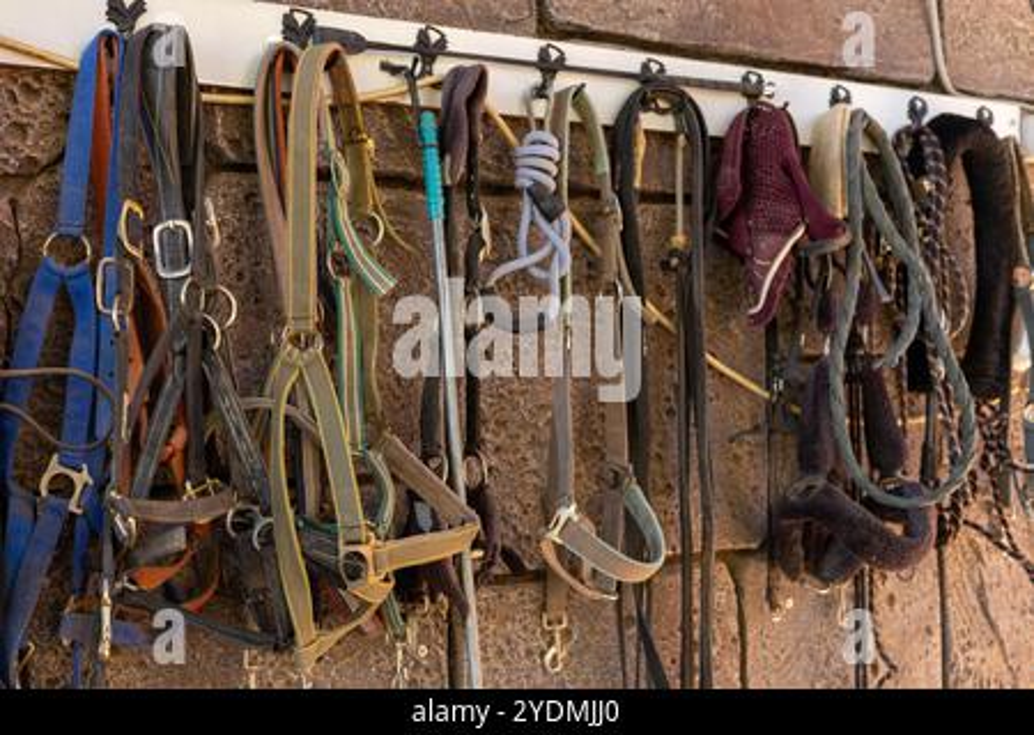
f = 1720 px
the braided rope at (x=913, y=318) z-depth	2.04 meters
est. distance the metal ring at (x=118, y=297) to the braided rope at (x=913, y=318)	0.92 meters
the spot at pixel (x=793, y=531) distance from the spot at pixel (x=809, y=295)	0.29 meters
foreground pick, the spot at pixel (x=759, y=488) vs the metal ring at (x=118, y=297)	the metal ring at (x=118, y=297)
the spot at pixel (x=809, y=295) depth estimate	2.12 meters
estimated depth of the spot at pixel (x=793, y=531)	2.10 meters
depth to the spot at pixel (x=738, y=341)	2.12 meters
